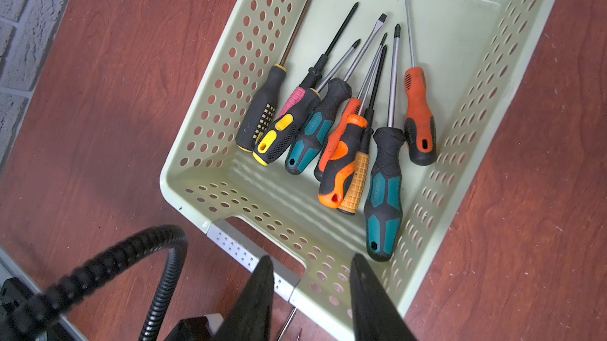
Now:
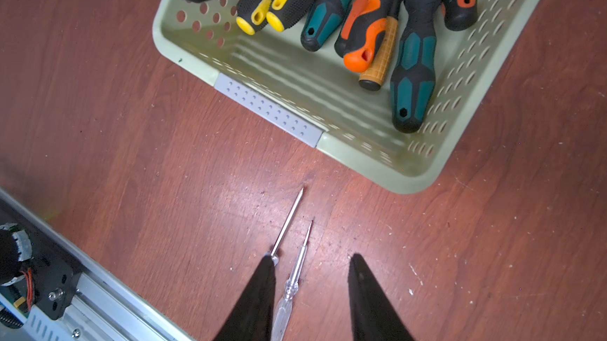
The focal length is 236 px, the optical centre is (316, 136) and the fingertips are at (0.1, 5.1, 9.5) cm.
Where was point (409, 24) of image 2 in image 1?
[376, 161]
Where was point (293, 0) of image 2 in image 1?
[275, 145]
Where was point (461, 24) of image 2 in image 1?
[423, 162]
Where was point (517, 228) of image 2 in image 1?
out of view
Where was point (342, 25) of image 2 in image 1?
[320, 155]
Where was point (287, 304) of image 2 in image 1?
out of view
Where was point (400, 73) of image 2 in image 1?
[369, 208]
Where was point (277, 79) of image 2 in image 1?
[266, 193]
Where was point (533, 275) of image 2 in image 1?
out of view
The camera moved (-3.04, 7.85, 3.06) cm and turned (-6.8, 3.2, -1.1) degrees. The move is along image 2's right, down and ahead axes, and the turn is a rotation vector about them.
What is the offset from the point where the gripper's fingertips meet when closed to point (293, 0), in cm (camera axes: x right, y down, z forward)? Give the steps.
Same point in image 1: (275, 145)
Lens distortion: small, but non-square pixels can throw off triangulation
Depth ~ 18.7 cm
Right of the camera ~ -1.8 cm
Down from the camera ~ -10.1 cm
Offset = (right, down, depth) - fingertips = (-1.8, -10.1, 18.7) - (0.1, 5.1, 9.5) = (-1.9, -15.2, 9.2) cm
Between the fingers? no
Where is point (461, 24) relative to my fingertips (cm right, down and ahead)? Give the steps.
Same point in image 1: (423, 162)
Lens distortion: small, but non-square pixels can throw off triangulation
Depth ~ 18.2 cm
Right of the camera ~ 11.2 cm
Down from the camera ~ -8.1 cm
Offset = (right, down, depth) - fingertips = (11.2, -8.1, 18.2) - (0.1, 5.1, 9.5) = (11.1, -13.2, 8.7) cm
Between the fingers? no
